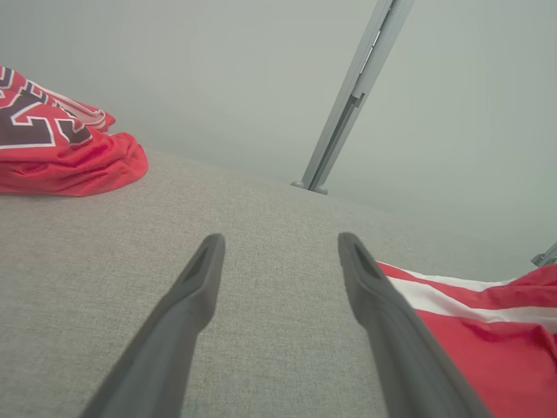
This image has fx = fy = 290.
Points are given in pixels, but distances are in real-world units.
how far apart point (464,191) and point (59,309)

97.1 centimeters

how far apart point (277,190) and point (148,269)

23.2 centimeters

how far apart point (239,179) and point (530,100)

79.6 centimeters

